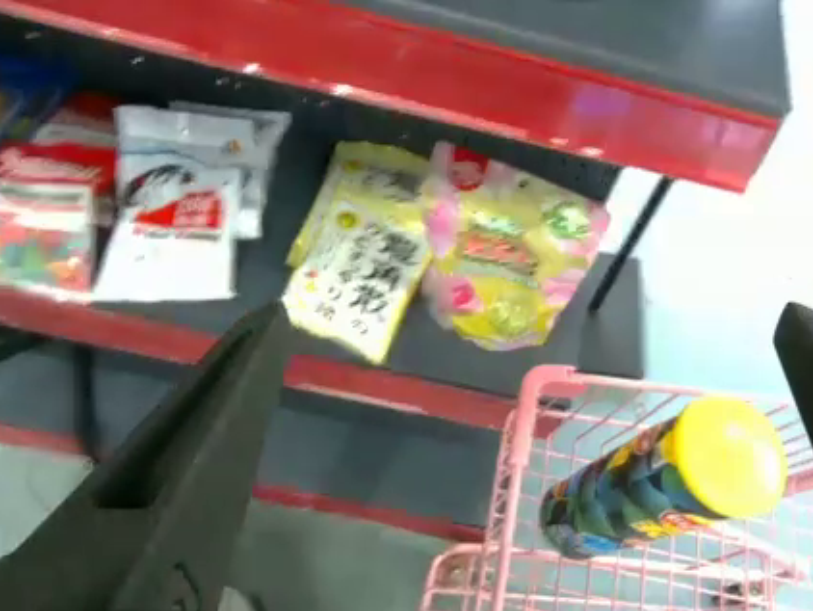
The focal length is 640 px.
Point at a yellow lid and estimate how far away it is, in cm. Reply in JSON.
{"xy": [729, 459], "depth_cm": 34.7}
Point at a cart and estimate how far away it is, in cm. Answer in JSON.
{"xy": [613, 608], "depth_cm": 100.9}
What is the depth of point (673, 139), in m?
0.313
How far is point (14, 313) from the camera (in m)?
0.664
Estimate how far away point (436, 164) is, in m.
0.571
